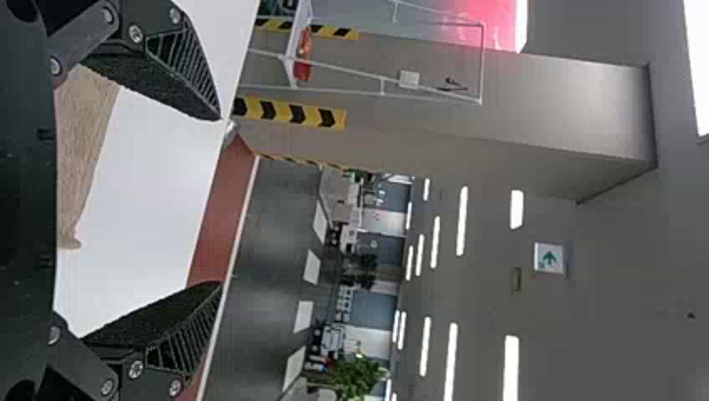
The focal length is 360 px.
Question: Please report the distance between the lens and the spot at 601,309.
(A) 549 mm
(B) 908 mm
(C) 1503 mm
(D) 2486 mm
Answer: D

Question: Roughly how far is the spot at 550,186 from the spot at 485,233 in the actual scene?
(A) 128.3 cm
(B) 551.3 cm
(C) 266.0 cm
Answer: C

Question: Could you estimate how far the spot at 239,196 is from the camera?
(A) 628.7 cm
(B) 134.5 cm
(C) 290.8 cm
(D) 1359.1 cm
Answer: C

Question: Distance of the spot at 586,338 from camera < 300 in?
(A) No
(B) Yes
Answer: B

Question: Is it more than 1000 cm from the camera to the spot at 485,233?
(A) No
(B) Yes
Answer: A

